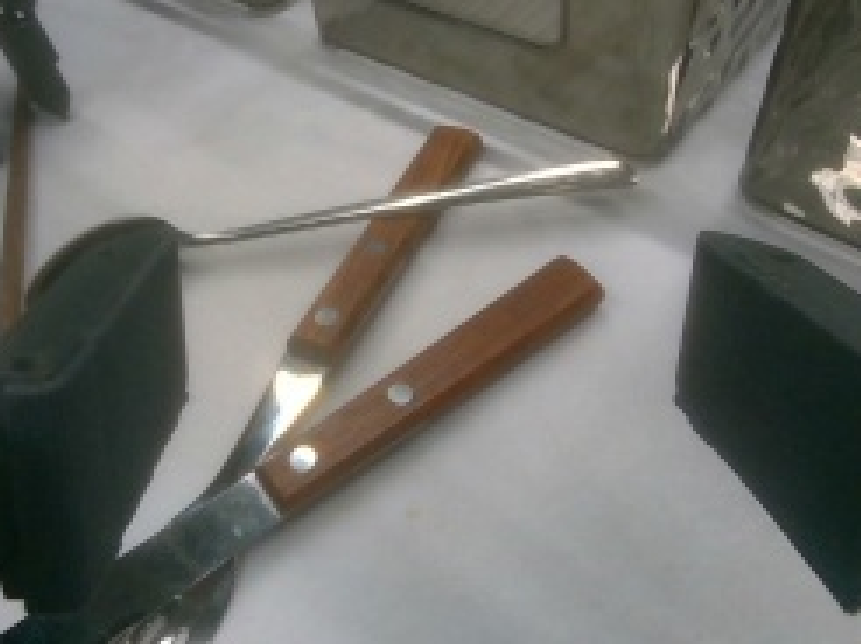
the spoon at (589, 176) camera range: 9.0 in
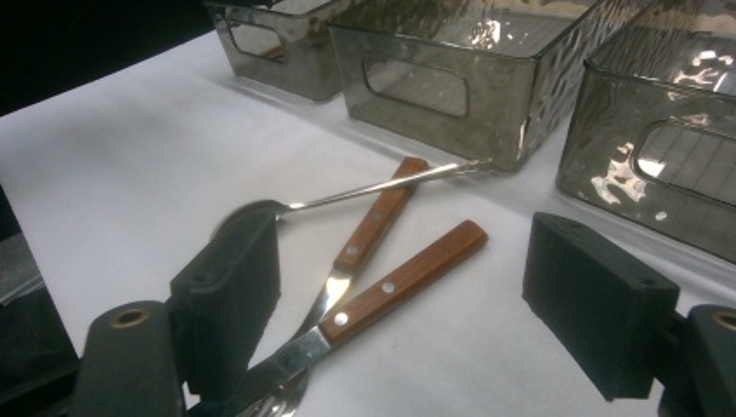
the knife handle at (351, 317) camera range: 6.8 in
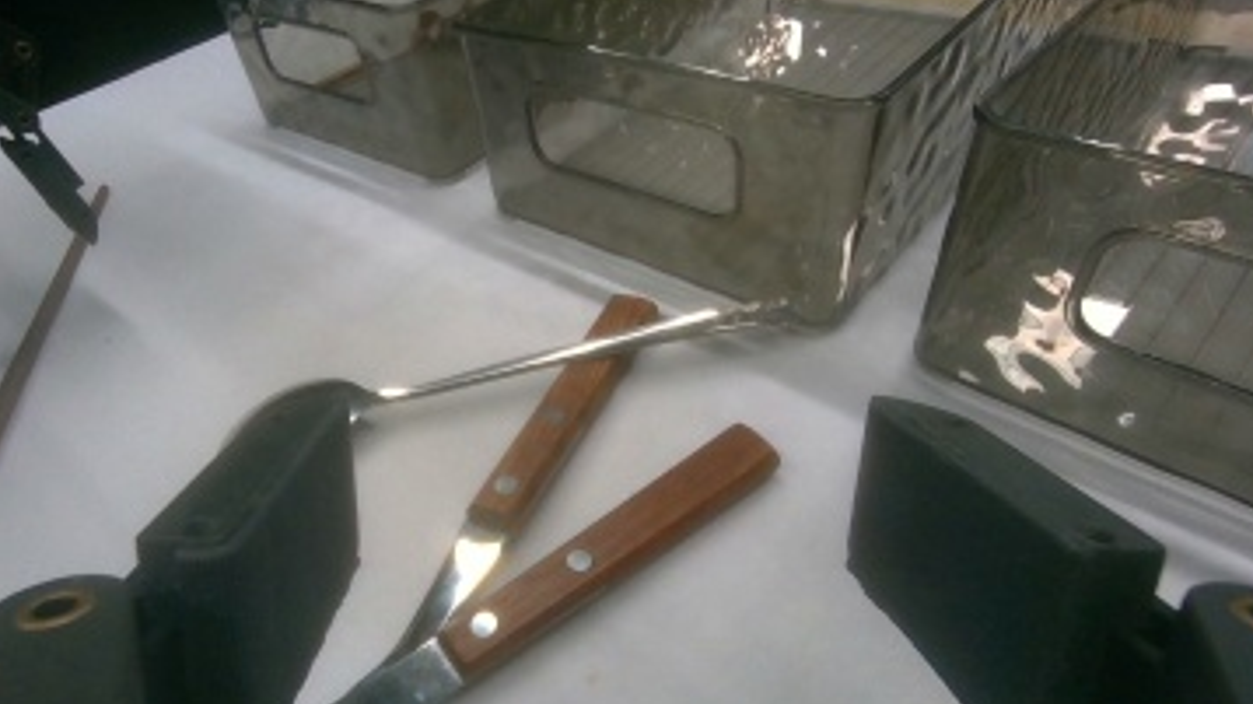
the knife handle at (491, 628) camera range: 6.7 in
